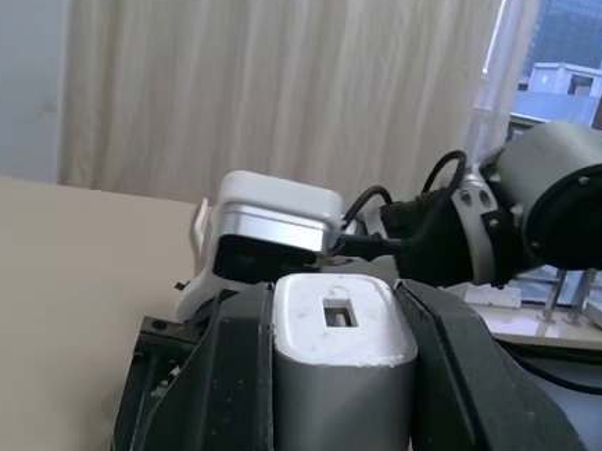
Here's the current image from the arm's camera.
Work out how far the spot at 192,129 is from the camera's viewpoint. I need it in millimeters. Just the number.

1265

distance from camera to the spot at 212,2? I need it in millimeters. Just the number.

1210

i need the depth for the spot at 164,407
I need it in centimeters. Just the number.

6.9

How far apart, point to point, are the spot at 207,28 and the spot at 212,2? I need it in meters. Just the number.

0.056

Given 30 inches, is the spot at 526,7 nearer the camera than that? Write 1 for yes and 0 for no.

0

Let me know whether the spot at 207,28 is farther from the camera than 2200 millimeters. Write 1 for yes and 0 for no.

0

